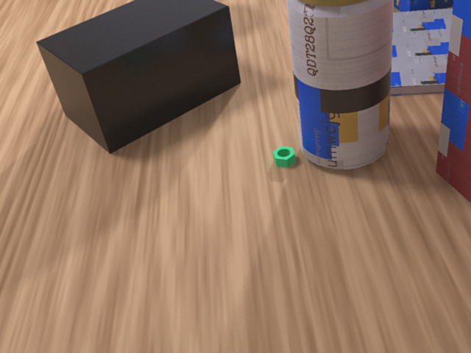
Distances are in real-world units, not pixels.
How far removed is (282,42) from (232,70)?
0.098 m

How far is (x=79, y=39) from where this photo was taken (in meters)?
0.502

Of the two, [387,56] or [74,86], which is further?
[74,86]

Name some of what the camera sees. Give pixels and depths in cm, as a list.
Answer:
- box [141, 66]: 48.3 cm

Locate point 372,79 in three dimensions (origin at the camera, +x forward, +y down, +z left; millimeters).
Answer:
(388, -66, -93)

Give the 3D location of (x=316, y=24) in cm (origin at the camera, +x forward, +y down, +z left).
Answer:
(36.4, -9.7, -5.2)

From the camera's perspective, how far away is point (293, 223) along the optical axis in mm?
406

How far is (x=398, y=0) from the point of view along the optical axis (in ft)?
2.062

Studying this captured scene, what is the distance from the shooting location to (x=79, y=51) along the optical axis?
0.483 m

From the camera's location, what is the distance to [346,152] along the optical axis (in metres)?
0.423

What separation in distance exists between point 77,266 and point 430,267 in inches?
9.39

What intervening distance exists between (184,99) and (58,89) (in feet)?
0.389

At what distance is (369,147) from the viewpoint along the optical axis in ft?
1.392

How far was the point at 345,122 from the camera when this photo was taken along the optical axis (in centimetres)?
40.6

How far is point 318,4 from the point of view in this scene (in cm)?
35.8

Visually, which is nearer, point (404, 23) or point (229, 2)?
point (404, 23)

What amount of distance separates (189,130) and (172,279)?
0.566 feet

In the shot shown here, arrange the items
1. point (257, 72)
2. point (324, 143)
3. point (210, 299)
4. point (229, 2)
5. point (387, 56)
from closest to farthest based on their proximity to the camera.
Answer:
point (210, 299) < point (387, 56) < point (324, 143) < point (257, 72) < point (229, 2)
